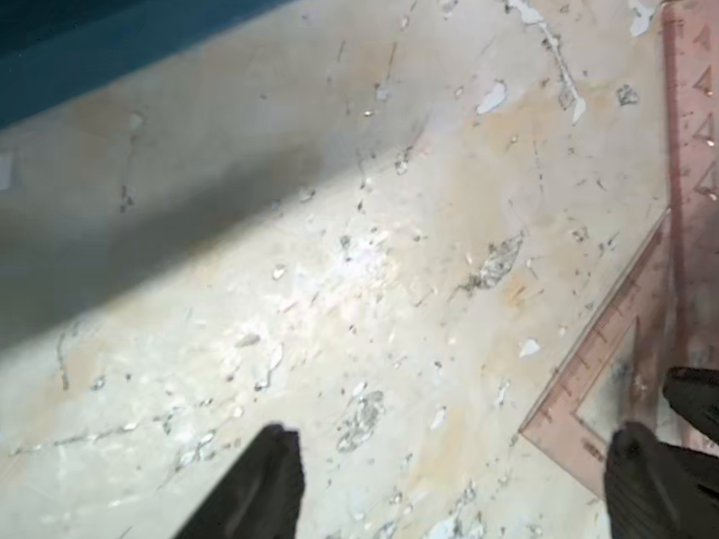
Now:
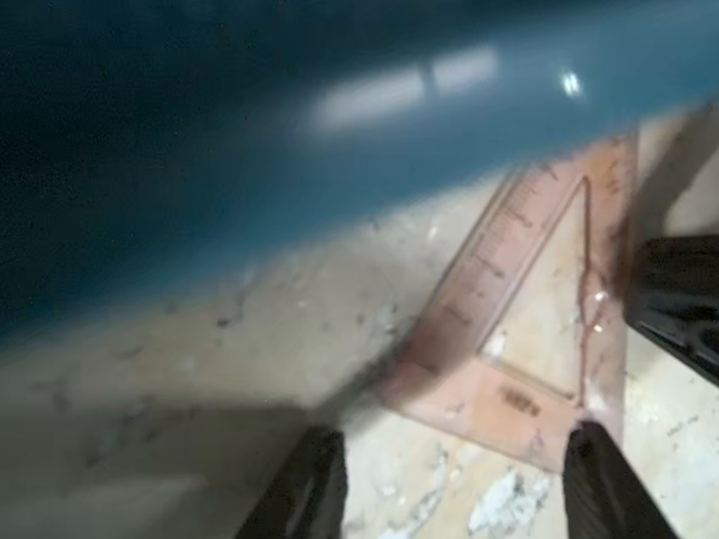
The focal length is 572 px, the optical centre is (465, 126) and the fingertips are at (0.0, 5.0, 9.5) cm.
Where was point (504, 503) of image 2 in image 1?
out of view
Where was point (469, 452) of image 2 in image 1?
[419, 495]
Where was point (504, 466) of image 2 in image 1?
[447, 510]
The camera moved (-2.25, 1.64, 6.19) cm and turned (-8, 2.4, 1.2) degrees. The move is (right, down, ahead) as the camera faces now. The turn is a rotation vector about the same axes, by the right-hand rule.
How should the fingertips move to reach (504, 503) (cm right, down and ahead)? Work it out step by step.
In image 1: out of view, so can't triangulate
Depth ~ 12.9 cm
Right of the camera ~ 0.9 cm
Down from the camera ~ 8.0 cm
Offset = (right, down, depth) - fingertips = (0.9, 8.0, 12.9) - (0.0, 5.0, 9.5) = (0.9, 3.0, 3.4) cm
If I closed now, would that point be between the fingertips? no
